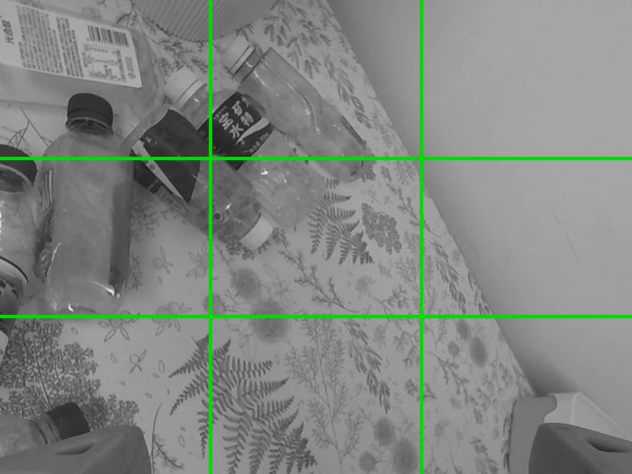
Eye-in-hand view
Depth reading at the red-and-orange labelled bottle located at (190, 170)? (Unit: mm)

354 millimeters.

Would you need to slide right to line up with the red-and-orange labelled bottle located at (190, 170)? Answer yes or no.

No.

